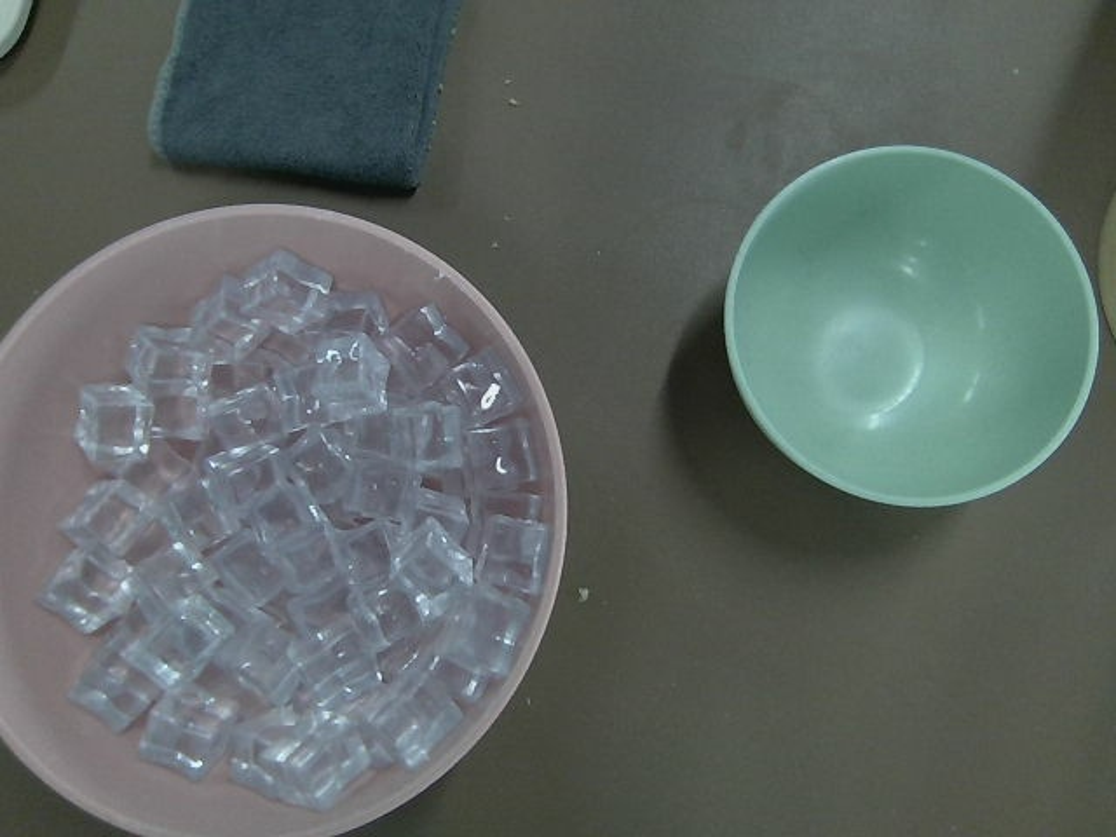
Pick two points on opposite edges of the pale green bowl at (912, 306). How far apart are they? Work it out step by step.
Real span ≈ 13.4 cm
Edges: (911, 147), (911, 504)
Span in the image = 504 - 147 = 357 px
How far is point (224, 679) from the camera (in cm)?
28.0
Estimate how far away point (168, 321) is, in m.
0.301
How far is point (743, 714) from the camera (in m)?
0.330
